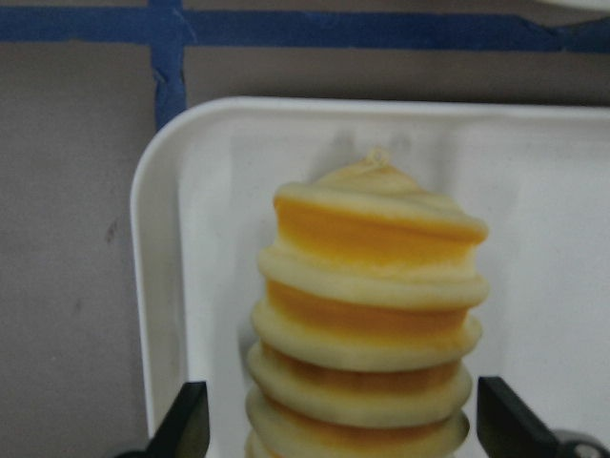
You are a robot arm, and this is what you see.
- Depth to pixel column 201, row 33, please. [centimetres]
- Somewhere near 13.2 centimetres.
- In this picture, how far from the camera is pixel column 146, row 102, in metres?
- The depth is 0.138 metres.
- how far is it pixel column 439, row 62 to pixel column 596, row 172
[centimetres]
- Around 5.9 centimetres.
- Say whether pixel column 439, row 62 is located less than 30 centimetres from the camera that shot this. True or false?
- True
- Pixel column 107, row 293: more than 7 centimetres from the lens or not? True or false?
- True
